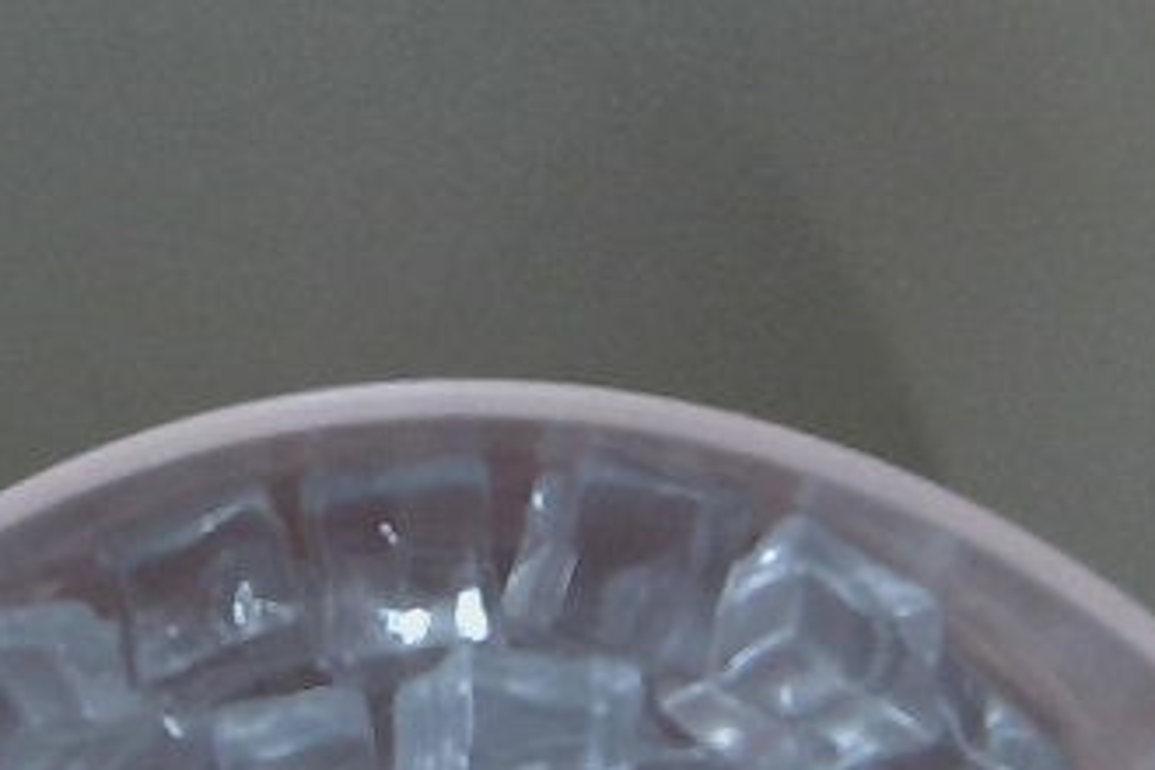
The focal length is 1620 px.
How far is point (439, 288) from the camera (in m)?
0.25
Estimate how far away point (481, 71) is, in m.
0.25
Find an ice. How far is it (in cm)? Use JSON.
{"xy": [512, 743], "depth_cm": 18.6}
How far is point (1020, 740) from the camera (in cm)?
18.9
